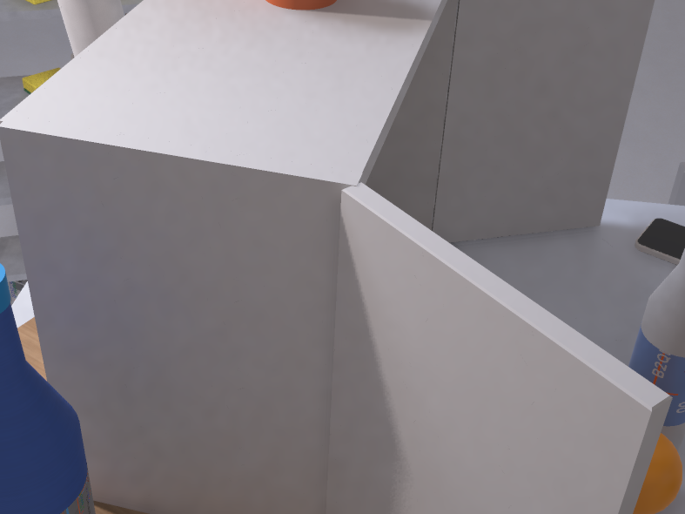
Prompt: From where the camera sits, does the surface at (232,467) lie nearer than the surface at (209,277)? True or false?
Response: False

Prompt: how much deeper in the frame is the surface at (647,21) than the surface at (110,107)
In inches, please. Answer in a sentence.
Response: Relative to the camera, the surface at (647,21) is deeper than the surface at (110,107) by 14.2 inches.

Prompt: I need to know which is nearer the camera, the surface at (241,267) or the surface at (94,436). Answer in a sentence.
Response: Comparing the surface at (241,267) with the surface at (94,436), the nearer to the camera is the surface at (241,267).

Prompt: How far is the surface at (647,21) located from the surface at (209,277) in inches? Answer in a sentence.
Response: distance from the surface at (647,21) to the surface at (209,277) is roughly 23.0 inches

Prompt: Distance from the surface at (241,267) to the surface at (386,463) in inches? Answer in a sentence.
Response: distance from the surface at (386,463) to the surface at (241,267) is roughly 5.8 inches

